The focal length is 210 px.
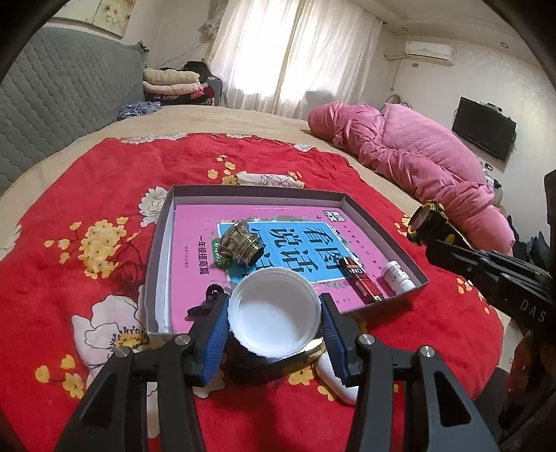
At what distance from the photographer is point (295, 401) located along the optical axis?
0.132 meters

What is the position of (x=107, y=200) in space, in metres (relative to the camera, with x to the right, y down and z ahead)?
(-0.257, -0.065, 0.248)

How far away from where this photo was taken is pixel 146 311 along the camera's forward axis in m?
0.126

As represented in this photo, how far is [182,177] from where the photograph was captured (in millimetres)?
338

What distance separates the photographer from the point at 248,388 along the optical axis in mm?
135

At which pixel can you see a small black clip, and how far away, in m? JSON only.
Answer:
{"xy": [205, 303], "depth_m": 0.164}

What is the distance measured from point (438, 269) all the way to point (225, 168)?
463mm

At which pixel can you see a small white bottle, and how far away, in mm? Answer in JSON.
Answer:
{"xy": [398, 276], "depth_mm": 223}

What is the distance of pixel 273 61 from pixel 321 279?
285.6 centimetres

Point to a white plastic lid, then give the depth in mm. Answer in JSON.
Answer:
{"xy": [275, 313], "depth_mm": 115}

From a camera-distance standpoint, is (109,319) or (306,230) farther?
(306,230)

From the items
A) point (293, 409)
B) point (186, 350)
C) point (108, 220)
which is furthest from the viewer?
point (108, 220)

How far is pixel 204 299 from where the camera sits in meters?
0.178

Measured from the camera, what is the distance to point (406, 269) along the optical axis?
9.94 inches

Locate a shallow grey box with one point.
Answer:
(379, 223)

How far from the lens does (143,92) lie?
3.749 ft

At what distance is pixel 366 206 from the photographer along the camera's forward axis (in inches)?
17.42

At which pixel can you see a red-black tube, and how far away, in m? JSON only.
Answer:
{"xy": [361, 283], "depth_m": 0.222}

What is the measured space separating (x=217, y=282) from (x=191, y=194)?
15.5 cm

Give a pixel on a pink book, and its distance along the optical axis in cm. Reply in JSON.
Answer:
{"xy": [195, 264], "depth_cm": 20.8}

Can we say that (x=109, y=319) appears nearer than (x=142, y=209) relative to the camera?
Yes

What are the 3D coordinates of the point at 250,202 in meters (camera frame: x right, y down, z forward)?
(-0.039, -0.063, 0.324)

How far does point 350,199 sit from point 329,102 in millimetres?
2907
